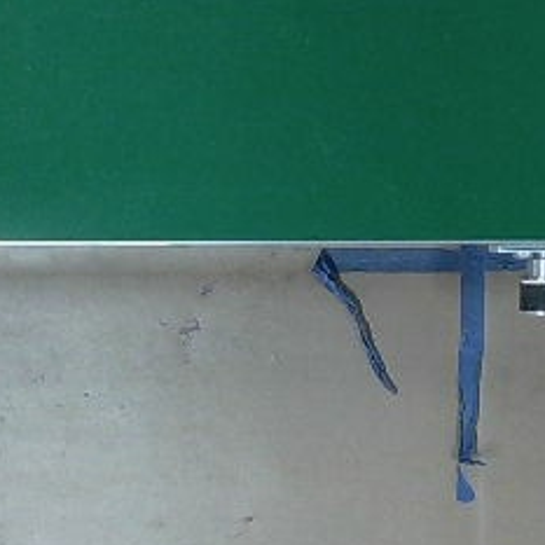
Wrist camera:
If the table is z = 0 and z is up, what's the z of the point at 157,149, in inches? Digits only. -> 2.7
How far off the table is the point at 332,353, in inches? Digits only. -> 0.0
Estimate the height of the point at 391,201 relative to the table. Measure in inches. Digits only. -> 2.7
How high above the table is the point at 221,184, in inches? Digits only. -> 2.7
